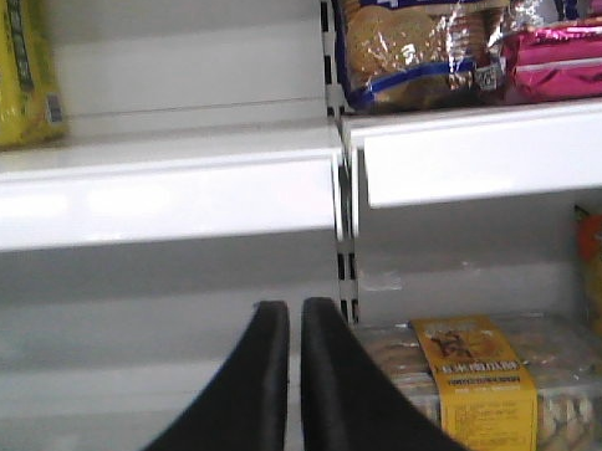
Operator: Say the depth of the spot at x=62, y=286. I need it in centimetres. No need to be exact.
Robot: It's 65 cm away.
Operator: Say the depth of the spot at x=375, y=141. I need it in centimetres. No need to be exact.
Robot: It's 25 cm away.
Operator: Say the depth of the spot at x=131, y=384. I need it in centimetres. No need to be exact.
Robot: It's 66 cm away.
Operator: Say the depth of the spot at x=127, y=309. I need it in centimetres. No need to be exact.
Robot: It's 65 cm away.
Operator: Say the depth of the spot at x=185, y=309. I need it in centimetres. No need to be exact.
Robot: It's 65 cm away.
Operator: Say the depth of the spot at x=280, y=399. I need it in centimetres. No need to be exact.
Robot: It's 9 cm away.
